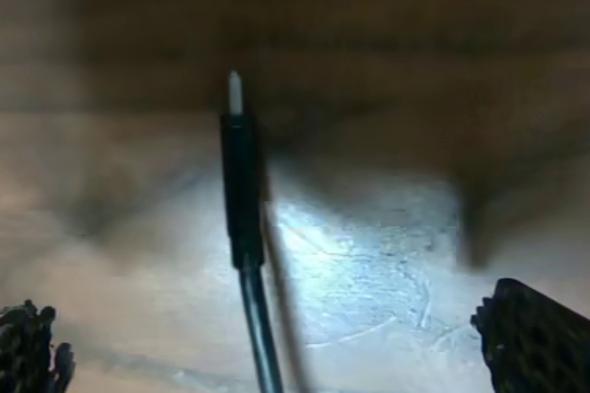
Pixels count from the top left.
1. Find how much the charger at <241, 173> is above or below the end effector axis, per the wrist camera. No need to be exact.
Target offset 27 mm up.
2. What is the projected distance from the fingertips to the charger at <241, 173> along the approach direction? No need to be exact.
17 mm more.
